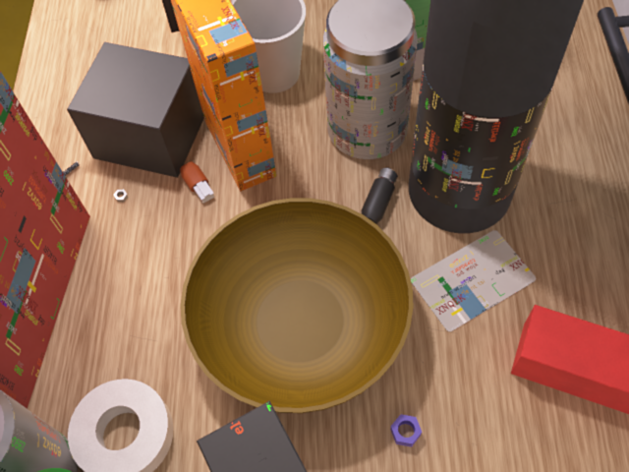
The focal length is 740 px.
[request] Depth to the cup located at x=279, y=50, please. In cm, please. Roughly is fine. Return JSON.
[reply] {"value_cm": 63}
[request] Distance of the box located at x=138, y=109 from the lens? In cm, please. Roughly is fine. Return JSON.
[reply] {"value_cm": 60}
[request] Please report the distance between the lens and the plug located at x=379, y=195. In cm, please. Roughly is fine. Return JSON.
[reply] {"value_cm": 61}
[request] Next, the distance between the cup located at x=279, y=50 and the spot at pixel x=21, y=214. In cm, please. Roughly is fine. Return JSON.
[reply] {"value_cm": 25}
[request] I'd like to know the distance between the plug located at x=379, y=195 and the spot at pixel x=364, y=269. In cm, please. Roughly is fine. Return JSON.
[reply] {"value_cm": 7}
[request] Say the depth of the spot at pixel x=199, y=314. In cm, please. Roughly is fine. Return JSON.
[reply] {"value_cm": 56}
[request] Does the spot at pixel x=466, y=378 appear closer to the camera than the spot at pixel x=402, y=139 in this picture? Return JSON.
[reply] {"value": true}
